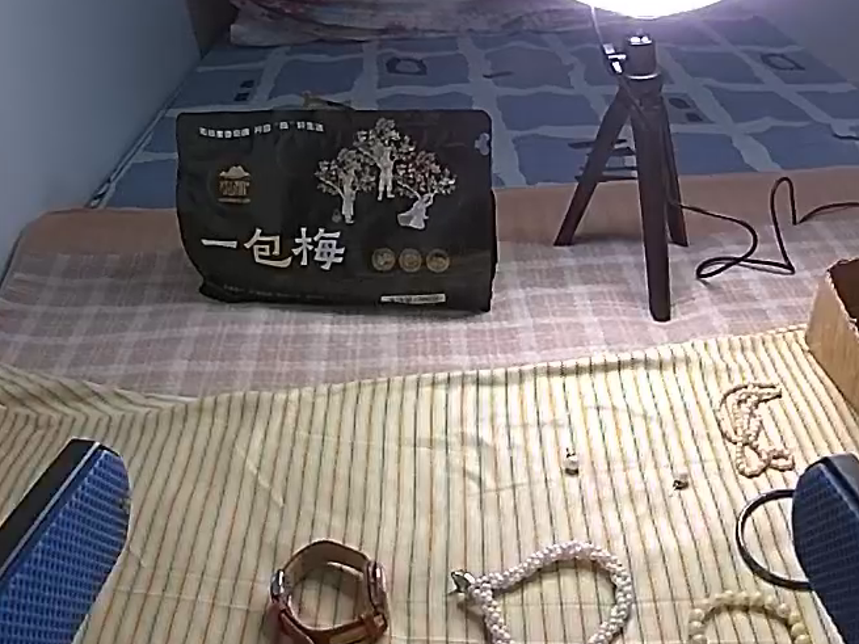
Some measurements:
For the slowest grab of the black bag seen at (299, 205), should the gripper parked at the left or right edge of the picture be used? right
Swinging the camera to the left, is the black bag seen at (299, 205) lost from view later or earlier than the middle of the current shot? later
